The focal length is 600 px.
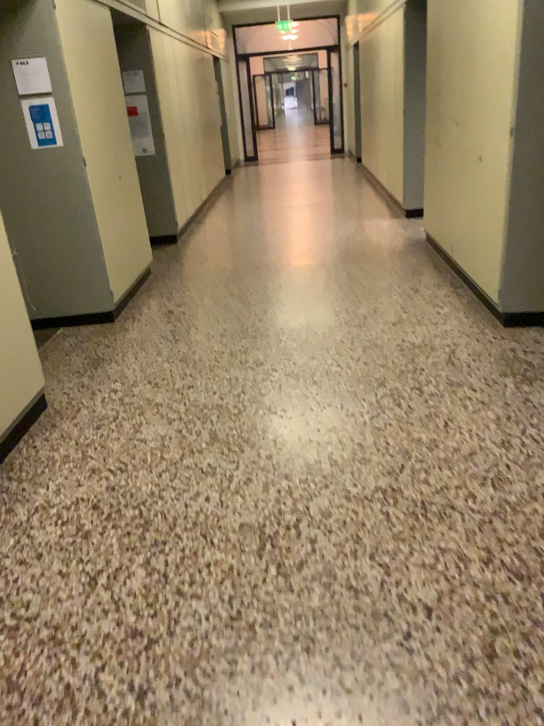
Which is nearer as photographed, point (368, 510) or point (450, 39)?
point (368, 510)

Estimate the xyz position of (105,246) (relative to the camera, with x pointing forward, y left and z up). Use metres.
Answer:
(4.31, 1.19, 0.78)

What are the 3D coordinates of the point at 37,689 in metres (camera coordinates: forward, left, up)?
(1.68, 0.65, -0.93)

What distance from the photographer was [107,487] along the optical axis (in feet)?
8.38

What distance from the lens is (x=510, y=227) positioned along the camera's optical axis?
345 cm

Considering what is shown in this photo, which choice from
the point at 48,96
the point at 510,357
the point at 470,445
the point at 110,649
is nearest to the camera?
the point at 110,649

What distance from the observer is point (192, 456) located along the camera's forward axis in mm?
2736

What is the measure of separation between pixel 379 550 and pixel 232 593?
0.53 metres

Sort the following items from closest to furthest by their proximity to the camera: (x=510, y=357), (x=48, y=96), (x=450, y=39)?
(x=510, y=357) → (x=48, y=96) → (x=450, y=39)

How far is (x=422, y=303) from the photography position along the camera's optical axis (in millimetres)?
4371

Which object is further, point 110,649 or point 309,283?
point 309,283

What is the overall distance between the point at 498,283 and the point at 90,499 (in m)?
2.60

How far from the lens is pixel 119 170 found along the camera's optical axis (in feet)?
15.1

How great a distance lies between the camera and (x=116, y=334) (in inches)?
168

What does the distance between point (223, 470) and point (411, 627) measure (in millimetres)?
1085

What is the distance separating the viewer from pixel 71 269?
4.26 metres

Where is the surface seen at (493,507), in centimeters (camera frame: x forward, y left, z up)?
(222, -82, -56)

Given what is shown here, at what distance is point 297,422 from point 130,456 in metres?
0.81

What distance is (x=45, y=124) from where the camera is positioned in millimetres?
3906

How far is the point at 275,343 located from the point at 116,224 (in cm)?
163

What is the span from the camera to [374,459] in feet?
8.50

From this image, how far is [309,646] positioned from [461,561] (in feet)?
1.98

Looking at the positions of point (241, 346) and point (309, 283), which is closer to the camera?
point (241, 346)
